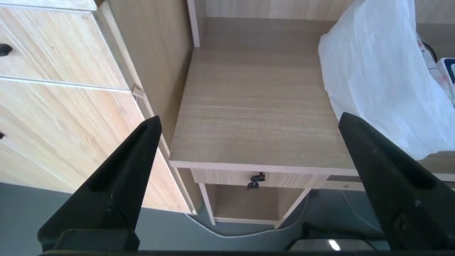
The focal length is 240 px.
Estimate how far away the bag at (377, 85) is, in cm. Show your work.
Physical span ≈ 16.4 cm
Opposite edges: (331, 103), (425, 67)
Span in the image = √((425 − 331)² + (103 − 67)²) = 101 px
Distance = focal length × physical span ÷ span in the image = 240 × 16.4 ÷ 101 = 39.0 cm
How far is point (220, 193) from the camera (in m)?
0.958
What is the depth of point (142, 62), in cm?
36.5
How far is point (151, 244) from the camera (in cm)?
96.9
